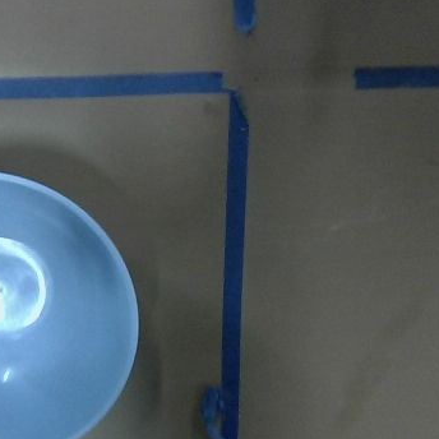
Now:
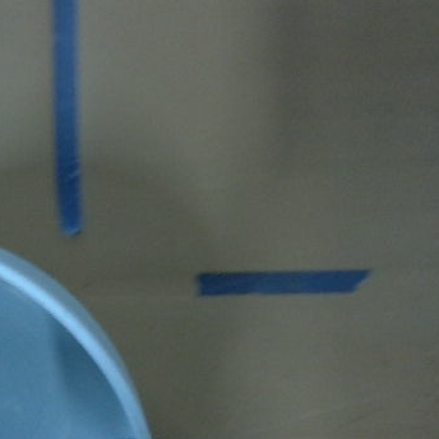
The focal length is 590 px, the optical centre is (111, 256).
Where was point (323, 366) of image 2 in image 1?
out of view
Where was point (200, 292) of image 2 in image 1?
[356, 86]
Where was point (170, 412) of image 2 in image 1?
[323, 199]
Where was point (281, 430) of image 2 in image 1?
[418, 214]
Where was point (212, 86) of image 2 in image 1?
out of view
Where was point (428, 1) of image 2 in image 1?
out of view
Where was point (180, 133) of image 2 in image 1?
out of view
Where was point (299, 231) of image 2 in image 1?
out of view
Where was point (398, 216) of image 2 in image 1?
out of view
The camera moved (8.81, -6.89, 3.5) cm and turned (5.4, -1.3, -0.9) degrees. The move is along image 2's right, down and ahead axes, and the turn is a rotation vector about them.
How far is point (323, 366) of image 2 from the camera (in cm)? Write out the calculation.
Same point in image 1: out of view, so can't triangulate
Depth ~ 25.9 cm
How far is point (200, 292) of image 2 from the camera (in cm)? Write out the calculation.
Same point in image 1: (356, 86)
Lens distortion: small
Corrected for the turn = (356, 86) rotated by (-5.4, 1.3, 0.9) degrees = (368, 147)
Parallax in x = 368 - 200 = 168 px
Pixels from centre = 368 - 111 = 257 px
Depth = (focal length * move right - pixels from centre * move ahead) / parallax = (590 * 8.81 - 257 * 3.5) / 168 = (5197.9 - 899.5) / 168 = 4298.4 / 168 = 25.6 cm
